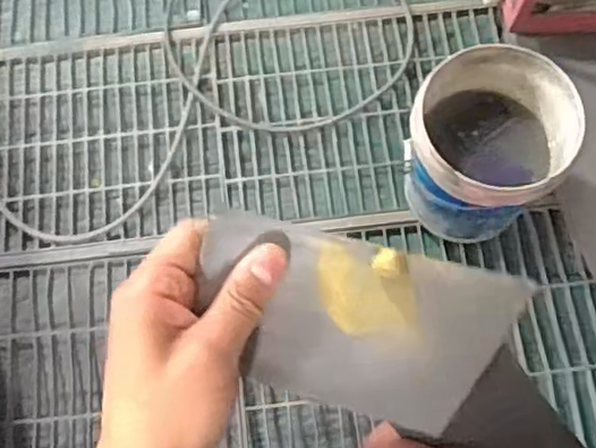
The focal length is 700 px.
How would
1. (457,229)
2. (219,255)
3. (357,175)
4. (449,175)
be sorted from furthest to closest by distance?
(357,175), (457,229), (449,175), (219,255)

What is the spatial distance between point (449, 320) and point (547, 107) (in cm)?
118.7

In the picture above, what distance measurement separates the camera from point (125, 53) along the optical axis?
1811 millimetres

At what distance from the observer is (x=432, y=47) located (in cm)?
176.3

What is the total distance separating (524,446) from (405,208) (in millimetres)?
1316

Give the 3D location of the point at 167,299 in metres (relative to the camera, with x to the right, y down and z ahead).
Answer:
(-0.056, 0.032, 0.298)

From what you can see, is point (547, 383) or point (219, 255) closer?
point (219, 255)

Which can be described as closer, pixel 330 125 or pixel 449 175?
pixel 449 175

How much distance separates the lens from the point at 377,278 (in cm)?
31.0

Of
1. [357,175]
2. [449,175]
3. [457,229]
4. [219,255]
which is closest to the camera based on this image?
[219,255]

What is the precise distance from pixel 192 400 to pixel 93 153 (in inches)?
60.64

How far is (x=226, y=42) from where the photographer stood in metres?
1.801

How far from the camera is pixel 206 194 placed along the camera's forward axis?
1678 millimetres

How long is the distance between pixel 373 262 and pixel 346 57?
1.534 metres

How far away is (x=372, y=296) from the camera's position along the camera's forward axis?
310 mm

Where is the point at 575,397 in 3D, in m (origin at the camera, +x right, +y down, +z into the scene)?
(0.600, 0.376, 1.518)

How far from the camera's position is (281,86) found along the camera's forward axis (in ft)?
5.773

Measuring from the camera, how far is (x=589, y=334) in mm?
1534

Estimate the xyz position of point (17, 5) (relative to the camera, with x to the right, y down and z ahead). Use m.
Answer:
(-0.769, -0.599, 1.913)

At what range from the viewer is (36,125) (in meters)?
1.773

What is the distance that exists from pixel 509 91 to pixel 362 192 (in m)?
0.409

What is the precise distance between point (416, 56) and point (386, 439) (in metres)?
1.522
